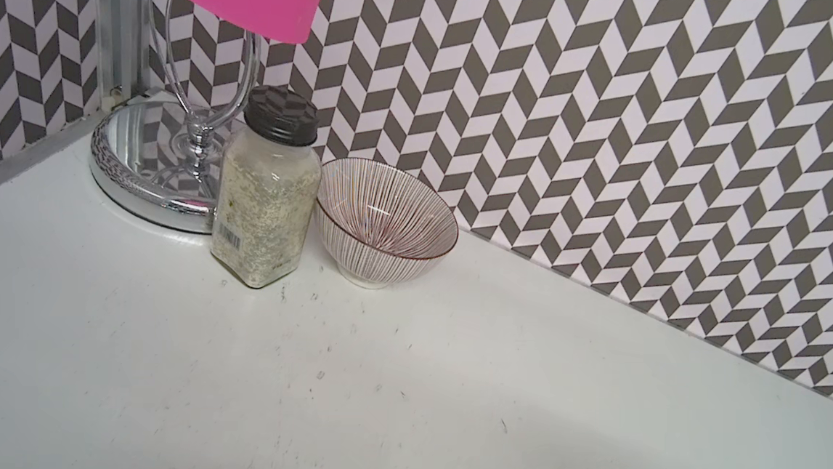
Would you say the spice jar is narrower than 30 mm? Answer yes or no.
No
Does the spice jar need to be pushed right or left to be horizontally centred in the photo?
right
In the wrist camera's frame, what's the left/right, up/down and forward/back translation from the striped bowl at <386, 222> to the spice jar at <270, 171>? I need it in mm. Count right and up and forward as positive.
[-67, +9, -126]
